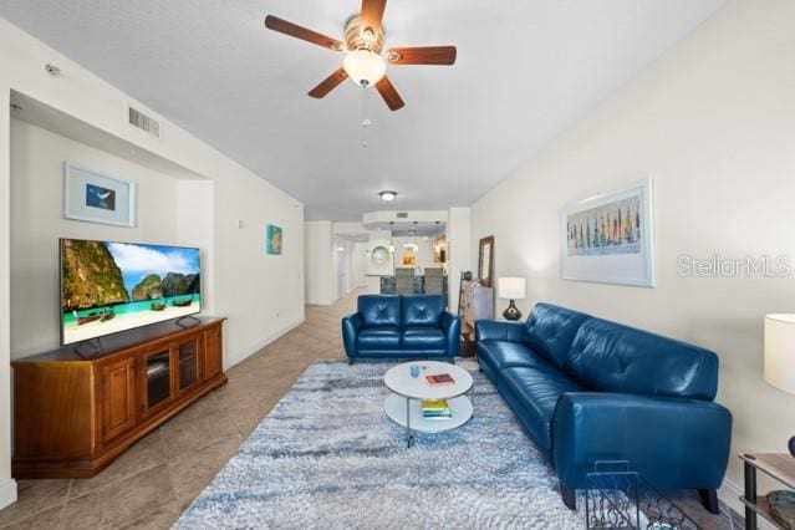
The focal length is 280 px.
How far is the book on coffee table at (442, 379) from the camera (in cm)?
226.4
